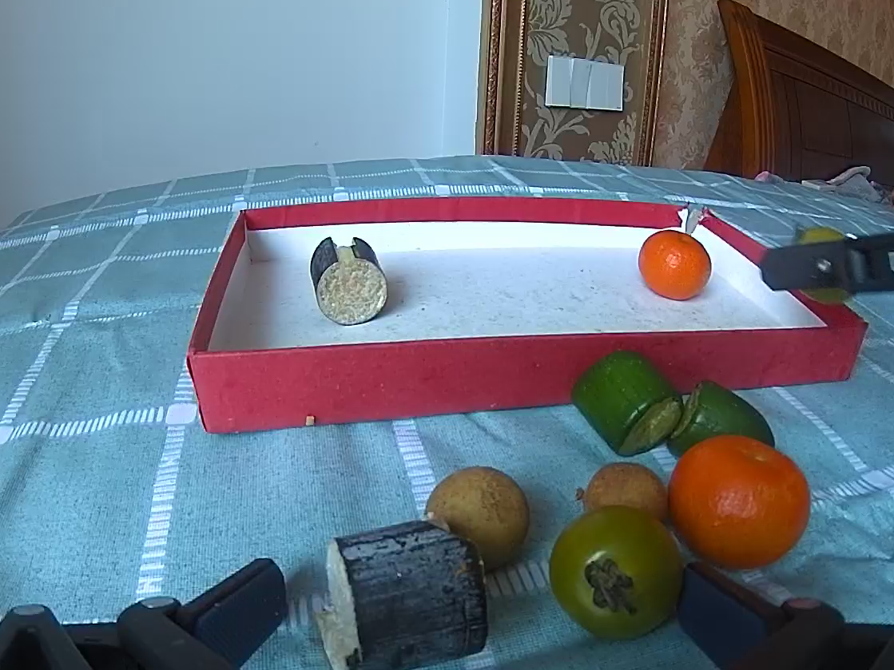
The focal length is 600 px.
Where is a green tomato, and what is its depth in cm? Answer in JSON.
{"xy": [616, 564], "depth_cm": 13.3}
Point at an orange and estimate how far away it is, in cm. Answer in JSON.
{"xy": [736, 496], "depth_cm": 15.7}
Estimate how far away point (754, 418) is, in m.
0.202
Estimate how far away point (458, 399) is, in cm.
22.2
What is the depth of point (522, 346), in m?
0.211
